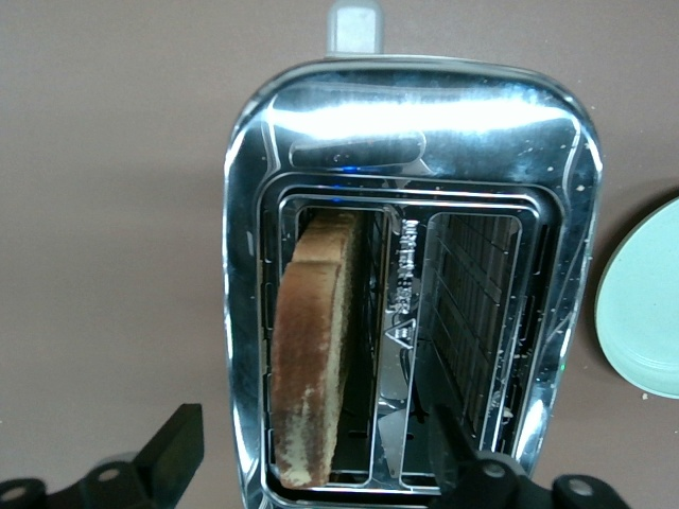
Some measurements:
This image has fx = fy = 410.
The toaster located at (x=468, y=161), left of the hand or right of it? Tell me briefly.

Right, that's it.

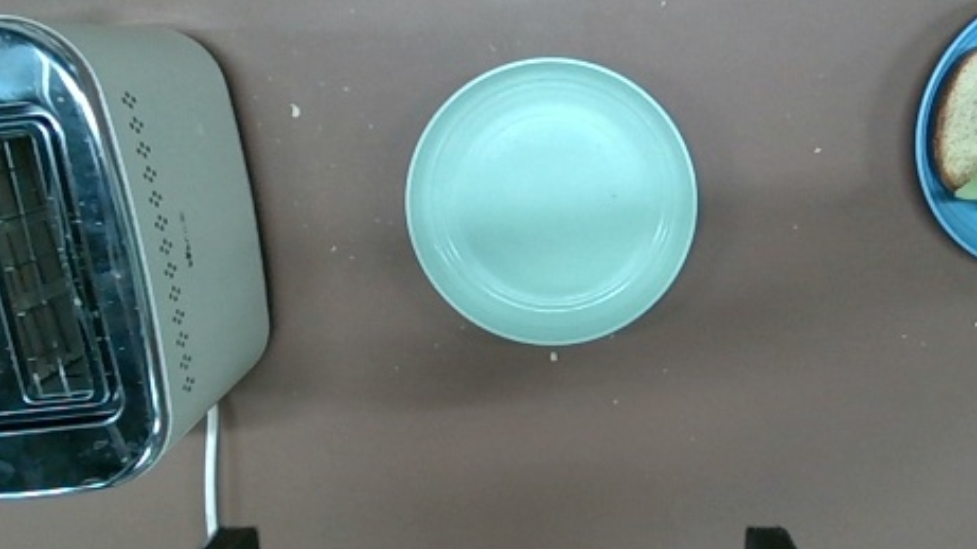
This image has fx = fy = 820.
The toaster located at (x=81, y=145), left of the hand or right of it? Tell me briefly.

Left, that's it.

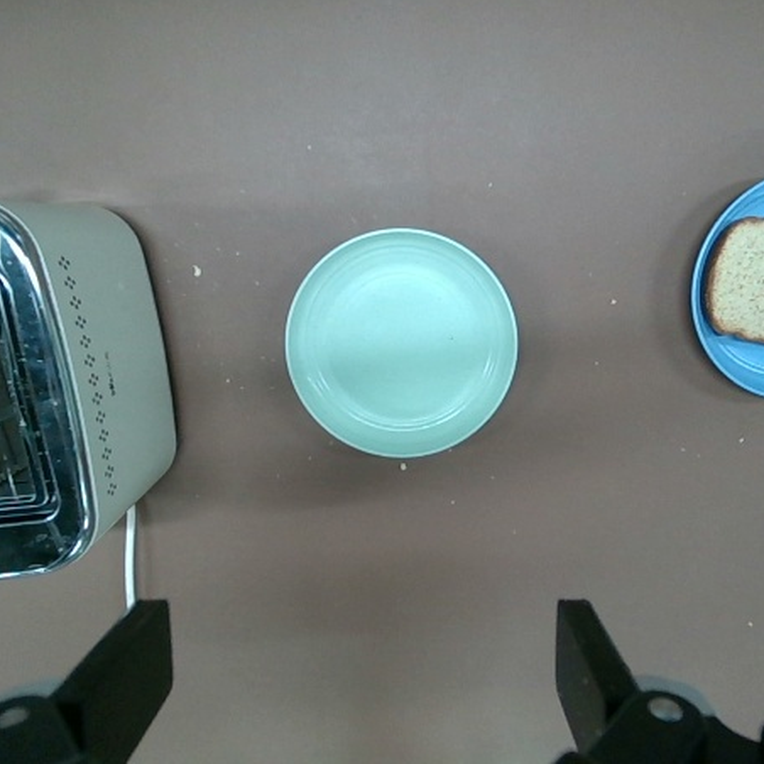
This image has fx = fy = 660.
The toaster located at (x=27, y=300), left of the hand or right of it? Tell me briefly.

Left, that's it.

